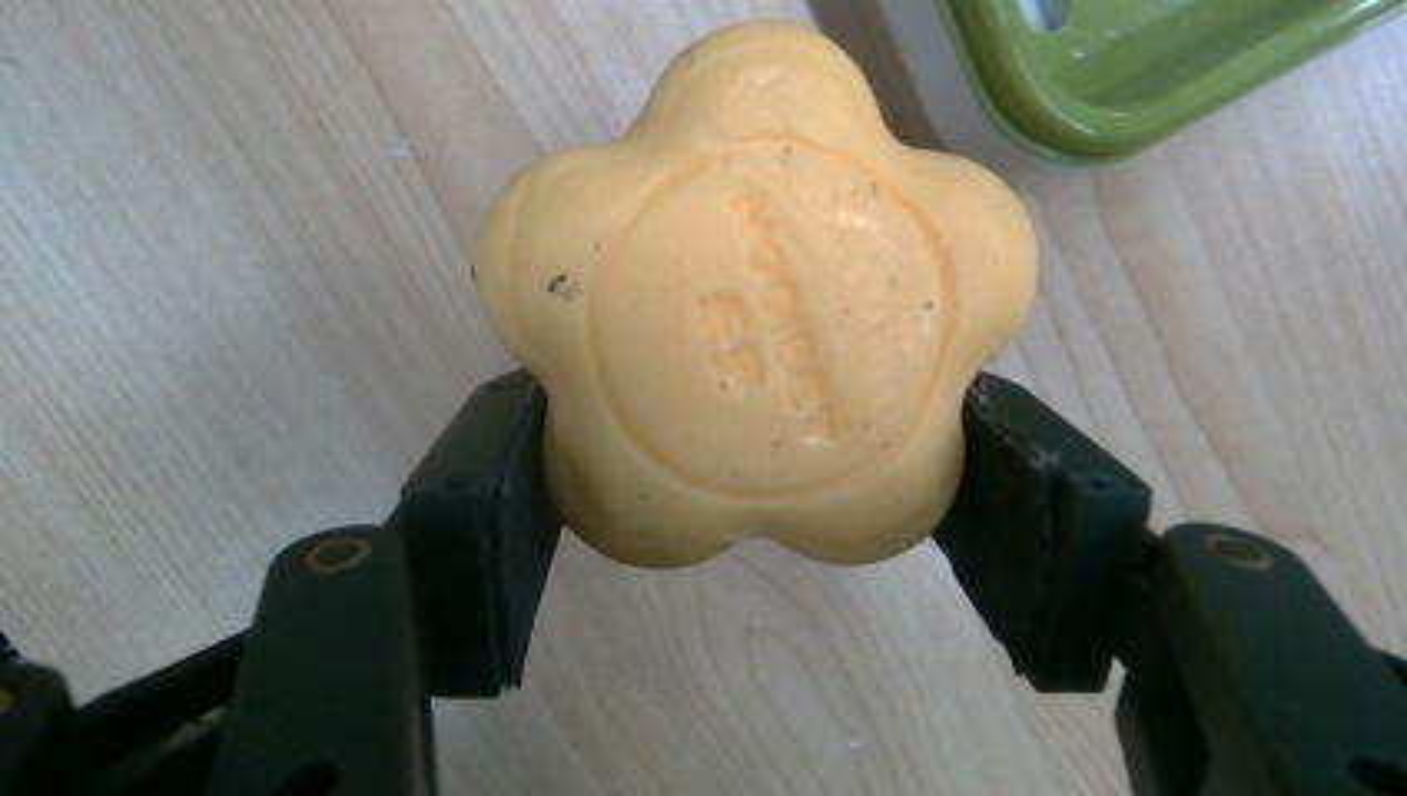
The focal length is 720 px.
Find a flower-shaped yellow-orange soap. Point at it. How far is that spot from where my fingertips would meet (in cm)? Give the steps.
Where the fingertips would meet: at (759, 439), depth ≈ 11.2 cm
Flower-shaped yellow-orange soap: at (758, 270), depth ≈ 6.3 cm
Ahead = object depth - fingertip depth = 6.3 - 11.2 = -4.9 cm
Right of the fingertips ≈ -0.4 cm
Down from the fingertips ≈ -1.8 cm
Straight-line distance = √(ahead² + right² + down²) = √((-4.9)² + (-0.4)² + (-1.8)²) = 5.2 cm
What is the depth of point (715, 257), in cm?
6.3
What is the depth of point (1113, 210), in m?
0.157
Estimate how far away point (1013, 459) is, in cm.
7.3
